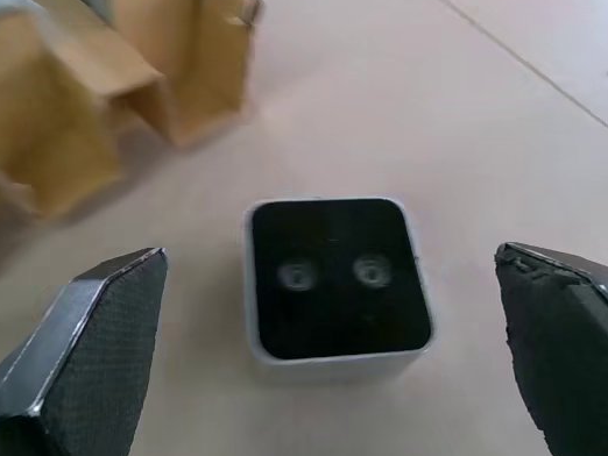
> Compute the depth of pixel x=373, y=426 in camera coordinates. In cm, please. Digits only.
10.8
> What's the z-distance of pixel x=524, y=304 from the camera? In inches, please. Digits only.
3.5
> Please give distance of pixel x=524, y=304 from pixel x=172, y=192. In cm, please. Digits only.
9.9
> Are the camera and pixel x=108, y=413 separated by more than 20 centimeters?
No.
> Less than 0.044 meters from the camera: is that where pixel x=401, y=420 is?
No.
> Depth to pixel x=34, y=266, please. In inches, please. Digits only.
4.8
